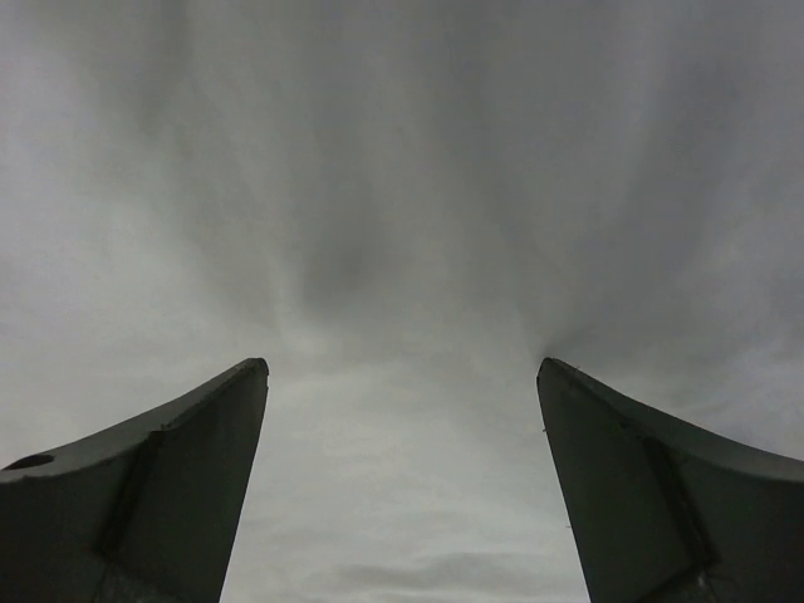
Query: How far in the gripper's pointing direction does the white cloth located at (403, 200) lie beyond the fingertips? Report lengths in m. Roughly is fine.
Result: Around 0.03 m
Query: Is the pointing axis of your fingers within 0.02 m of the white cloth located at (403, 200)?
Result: No
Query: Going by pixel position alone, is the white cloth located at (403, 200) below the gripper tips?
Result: No
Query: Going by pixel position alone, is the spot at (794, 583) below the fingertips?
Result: Yes
